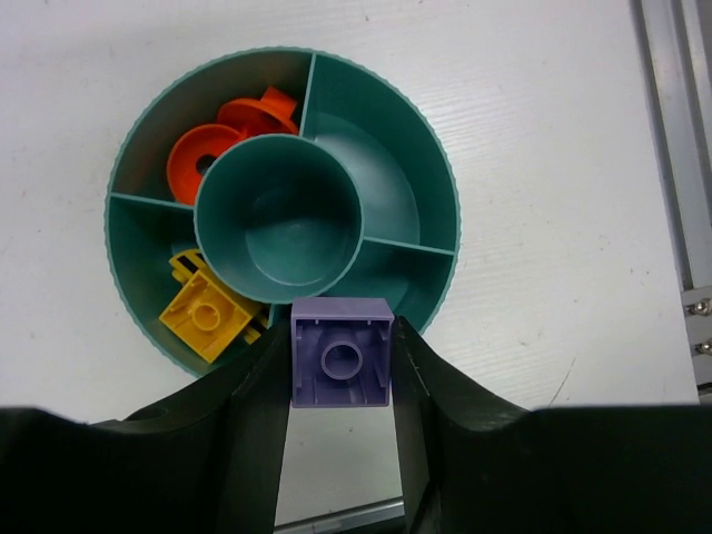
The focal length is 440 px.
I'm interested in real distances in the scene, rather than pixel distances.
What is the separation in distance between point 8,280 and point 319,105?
218mm

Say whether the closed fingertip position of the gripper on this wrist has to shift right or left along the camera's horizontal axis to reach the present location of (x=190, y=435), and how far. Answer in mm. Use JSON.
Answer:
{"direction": "left", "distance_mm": 16}

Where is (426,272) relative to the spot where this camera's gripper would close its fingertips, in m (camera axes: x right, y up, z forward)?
(0.040, 0.018, 0.075)

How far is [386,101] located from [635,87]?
20.2 cm

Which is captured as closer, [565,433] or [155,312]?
[565,433]

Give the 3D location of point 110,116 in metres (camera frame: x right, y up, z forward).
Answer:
(-0.152, 0.094, 0.267)

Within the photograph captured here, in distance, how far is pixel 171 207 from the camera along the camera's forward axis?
0.640ft

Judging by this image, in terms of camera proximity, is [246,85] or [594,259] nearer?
[246,85]

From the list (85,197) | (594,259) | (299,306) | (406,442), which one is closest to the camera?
(406,442)

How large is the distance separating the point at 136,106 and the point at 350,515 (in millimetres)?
294

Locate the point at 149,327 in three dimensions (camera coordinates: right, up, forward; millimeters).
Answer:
(-89, -24, 186)

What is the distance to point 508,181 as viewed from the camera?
28.7cm

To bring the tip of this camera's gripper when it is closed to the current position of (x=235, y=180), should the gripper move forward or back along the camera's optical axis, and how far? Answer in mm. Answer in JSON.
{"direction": "forward", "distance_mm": 52}

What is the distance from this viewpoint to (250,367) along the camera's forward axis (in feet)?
0.323

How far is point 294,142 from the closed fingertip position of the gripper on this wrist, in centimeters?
8.0

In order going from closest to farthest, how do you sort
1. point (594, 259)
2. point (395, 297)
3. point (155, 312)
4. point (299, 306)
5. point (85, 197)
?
point (299, 306)
point (155, 312)
point (395, 297)
point (85, 197)
point (594, 259)

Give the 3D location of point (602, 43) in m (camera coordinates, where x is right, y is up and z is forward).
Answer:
(0.163, 0.151, 0.289)

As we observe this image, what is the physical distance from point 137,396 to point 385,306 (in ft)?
0.676

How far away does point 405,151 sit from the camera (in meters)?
0.223

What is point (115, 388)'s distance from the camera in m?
0.272

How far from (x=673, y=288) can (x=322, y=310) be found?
0.915 ft

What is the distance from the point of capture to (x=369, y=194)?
0.244m

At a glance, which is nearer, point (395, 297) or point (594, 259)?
point (395, 297)

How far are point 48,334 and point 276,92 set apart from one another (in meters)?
0.204

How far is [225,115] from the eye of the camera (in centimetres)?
21.6

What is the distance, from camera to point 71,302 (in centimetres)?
26.8

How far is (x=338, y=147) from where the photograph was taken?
238 millimetres
